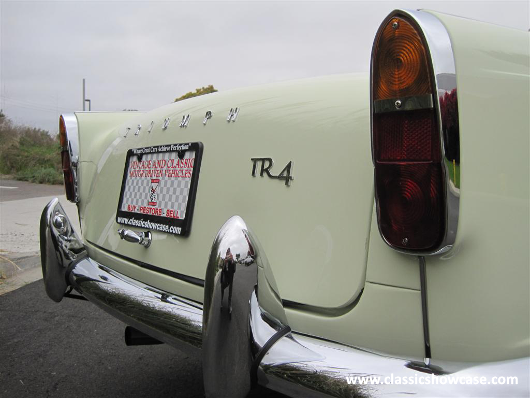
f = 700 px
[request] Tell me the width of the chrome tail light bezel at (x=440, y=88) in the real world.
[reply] 9.8cm
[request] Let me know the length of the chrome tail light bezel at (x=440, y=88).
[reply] 26.9cm
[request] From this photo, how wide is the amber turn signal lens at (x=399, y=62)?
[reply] 6.1cm
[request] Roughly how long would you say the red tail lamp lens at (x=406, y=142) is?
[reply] 27.0cm
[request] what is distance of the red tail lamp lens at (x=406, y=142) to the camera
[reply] 80.0cm
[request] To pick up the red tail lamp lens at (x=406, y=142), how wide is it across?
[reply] 7.7cm
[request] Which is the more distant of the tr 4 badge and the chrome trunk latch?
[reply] The chrome trunk latch
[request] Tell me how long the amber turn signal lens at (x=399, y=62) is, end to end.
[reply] 9.2cm
